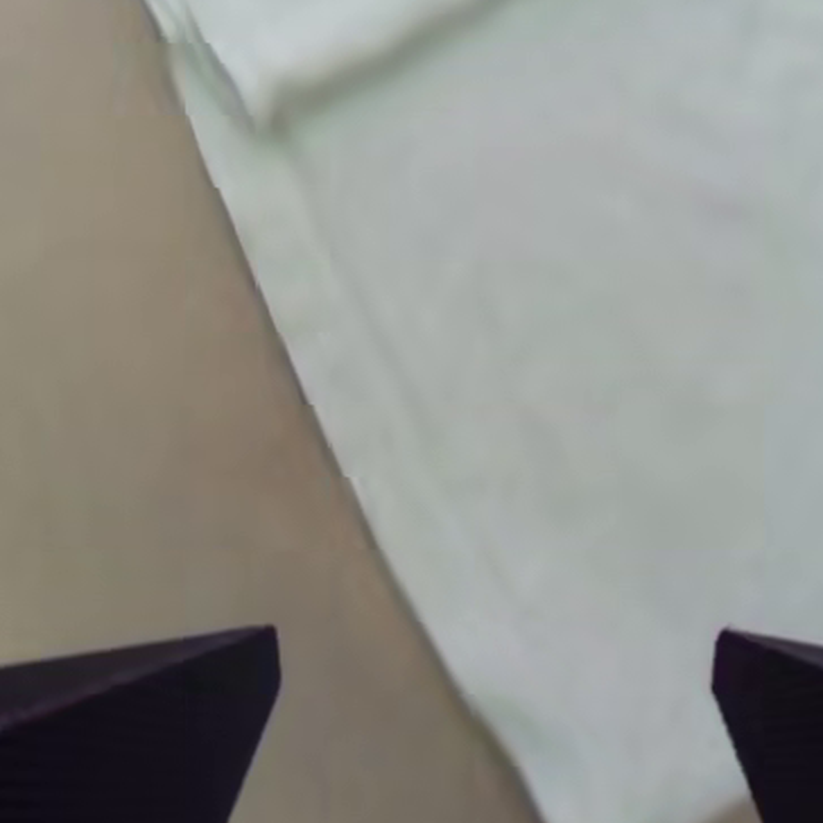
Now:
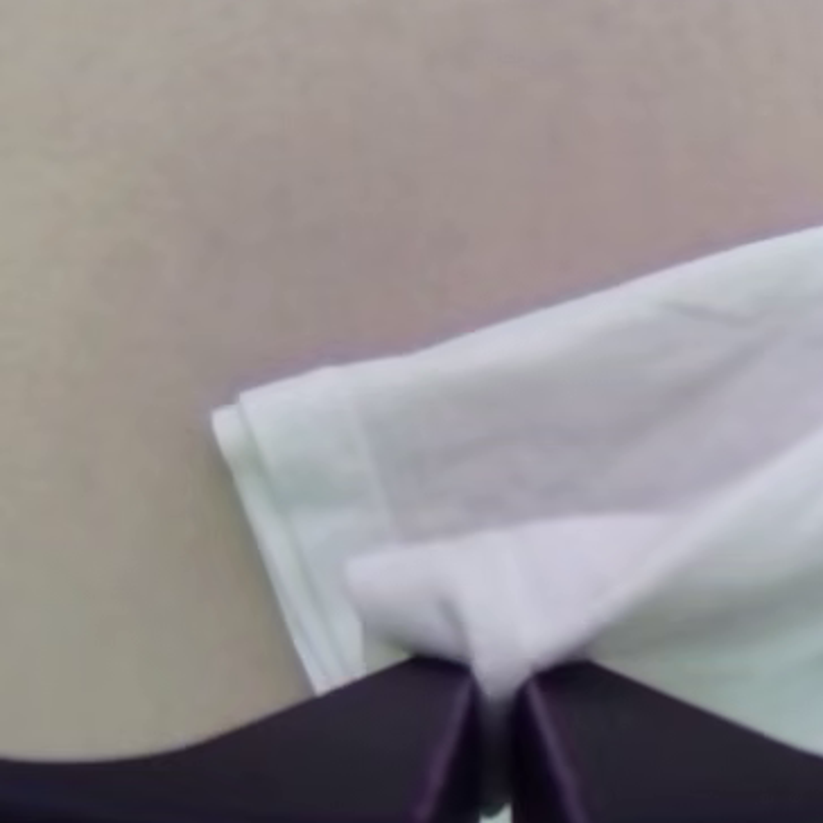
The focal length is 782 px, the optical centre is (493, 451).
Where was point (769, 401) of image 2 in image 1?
out of view
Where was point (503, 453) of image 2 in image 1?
out of view
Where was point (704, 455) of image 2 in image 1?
out of view
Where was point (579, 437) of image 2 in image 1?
out of view
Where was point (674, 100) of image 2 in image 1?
out of view
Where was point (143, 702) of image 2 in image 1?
[39, 97]
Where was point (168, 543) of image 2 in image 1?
out of view
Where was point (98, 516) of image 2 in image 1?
out of view
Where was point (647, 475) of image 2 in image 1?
out of view
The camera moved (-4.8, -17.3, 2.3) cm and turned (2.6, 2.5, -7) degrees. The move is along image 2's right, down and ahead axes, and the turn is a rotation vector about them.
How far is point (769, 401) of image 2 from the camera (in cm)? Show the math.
Same point in image 1: out of view, so can't triangulate
Estimated depth ~ 19.2 cm
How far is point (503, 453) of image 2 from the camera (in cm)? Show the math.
Same point in image 1: out of view, so can't triangulate
Estimated depth ~ 17.8 cm
